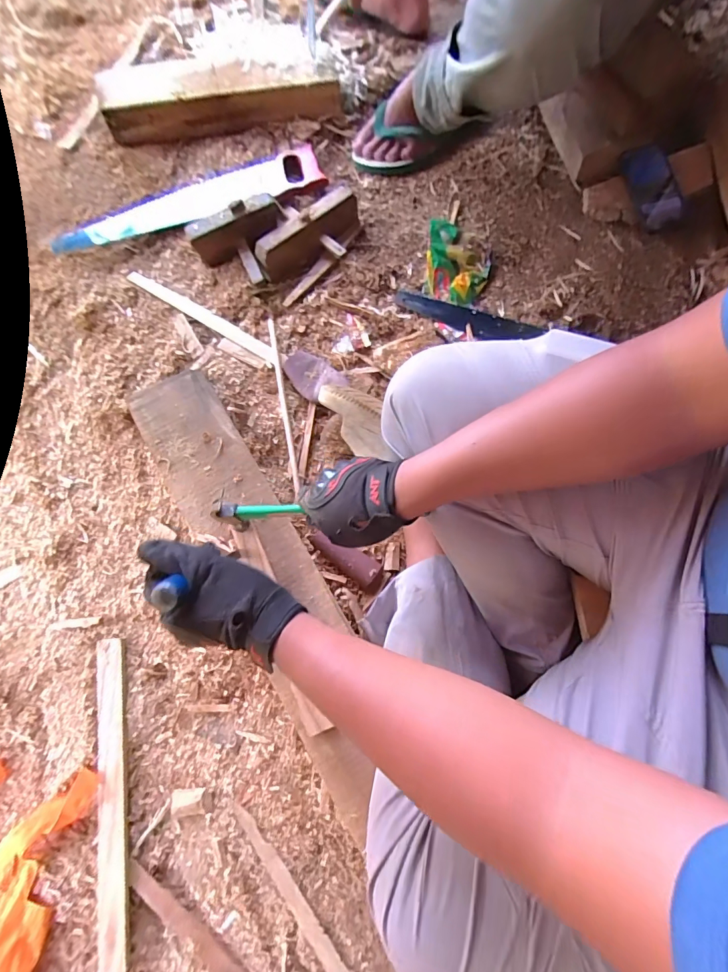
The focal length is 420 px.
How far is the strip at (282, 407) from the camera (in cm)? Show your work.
Edge pixels: (269, 316), (298, 497)
Physical size ≈ 28.6 cm
Size in pixels = √((298 − 269)² + (497 − 316)²) = 183 px
Distance from the camera = focal length × physical size / size in pixels = 420 × 28.6 / 183 = 65.6 cm
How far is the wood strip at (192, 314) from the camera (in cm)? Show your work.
Edge pixels: (131, 272), (276, 361)
Physical size ≈ 27.7 cm
Size in pixels = √((276 − 131)² + (361 − 272)²) = 170 px
Distance from the camera = focal length × physical size / size in pixels = 420 × 27.7 / 170 = 68.4 cm
